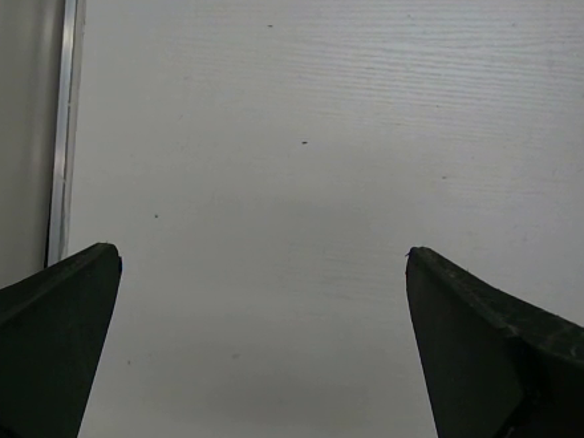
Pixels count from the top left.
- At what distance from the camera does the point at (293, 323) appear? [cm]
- about 42.1 cm
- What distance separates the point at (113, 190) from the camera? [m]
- about 0.433 m
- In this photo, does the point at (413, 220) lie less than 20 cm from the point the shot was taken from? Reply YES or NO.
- NO
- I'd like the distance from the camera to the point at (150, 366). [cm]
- about 44.0 cm
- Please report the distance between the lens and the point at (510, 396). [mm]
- about 84 mm
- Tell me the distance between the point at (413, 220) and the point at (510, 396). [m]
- about 0.326 m
